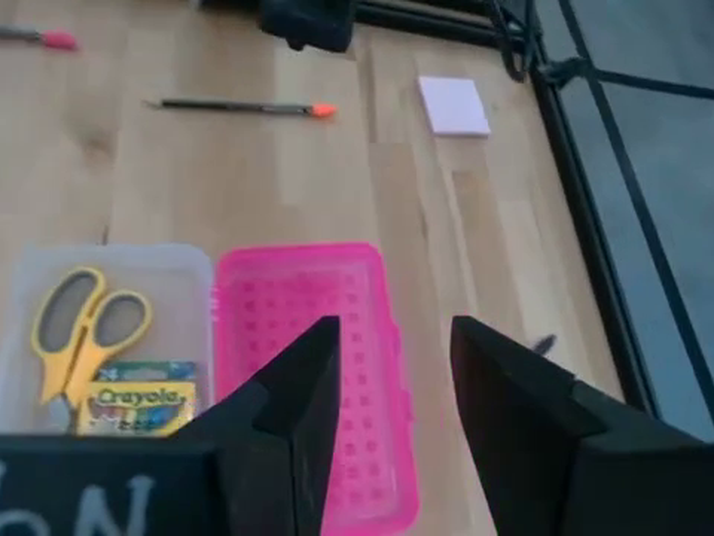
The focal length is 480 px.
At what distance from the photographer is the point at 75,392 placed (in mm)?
320

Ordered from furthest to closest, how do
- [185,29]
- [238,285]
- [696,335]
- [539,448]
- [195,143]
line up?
[696,335], [185,29], [195,143], [238,285], [539,448]

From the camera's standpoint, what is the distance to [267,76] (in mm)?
490

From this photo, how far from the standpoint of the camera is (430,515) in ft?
1.253

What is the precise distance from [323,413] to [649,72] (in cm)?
302.2

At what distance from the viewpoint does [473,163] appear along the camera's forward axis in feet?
1.774

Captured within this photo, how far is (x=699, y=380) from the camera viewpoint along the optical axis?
1.837m

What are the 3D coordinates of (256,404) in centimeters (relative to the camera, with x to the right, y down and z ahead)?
(-1.4, 1.9, 6.7)

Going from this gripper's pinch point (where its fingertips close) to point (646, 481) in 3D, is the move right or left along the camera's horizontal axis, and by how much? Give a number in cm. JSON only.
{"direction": "right", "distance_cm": 2.0}

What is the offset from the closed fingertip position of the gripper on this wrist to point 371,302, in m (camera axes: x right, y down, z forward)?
(0.004, 0.011, 0.303)

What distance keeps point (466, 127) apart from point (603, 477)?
54.0cm

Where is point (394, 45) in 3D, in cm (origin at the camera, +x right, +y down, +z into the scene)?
(4.5, -26.4, 56.9)

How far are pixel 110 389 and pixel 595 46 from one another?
2768 millimetres

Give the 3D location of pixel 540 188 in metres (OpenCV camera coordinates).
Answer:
(0.213, -0.092, 0.560)

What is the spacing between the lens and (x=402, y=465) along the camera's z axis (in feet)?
1.200

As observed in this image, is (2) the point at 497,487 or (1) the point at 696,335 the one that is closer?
(2) the point at 497,487

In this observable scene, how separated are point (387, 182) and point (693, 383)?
6.199ft

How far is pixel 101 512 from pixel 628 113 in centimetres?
272.1

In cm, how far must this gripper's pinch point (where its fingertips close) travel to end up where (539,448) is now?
4.6

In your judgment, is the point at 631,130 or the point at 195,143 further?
the point at 631,130

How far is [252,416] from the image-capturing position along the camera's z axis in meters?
0.064

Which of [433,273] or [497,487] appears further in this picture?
[433,273]

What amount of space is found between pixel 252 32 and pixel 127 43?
0.127 meters

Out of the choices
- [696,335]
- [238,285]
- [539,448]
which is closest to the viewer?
[539,448]

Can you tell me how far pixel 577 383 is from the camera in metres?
0.075

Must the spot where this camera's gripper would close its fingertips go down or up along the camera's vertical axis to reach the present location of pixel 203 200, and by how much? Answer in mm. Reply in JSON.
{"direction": "up", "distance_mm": 78}

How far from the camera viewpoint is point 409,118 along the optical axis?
0.534 meters
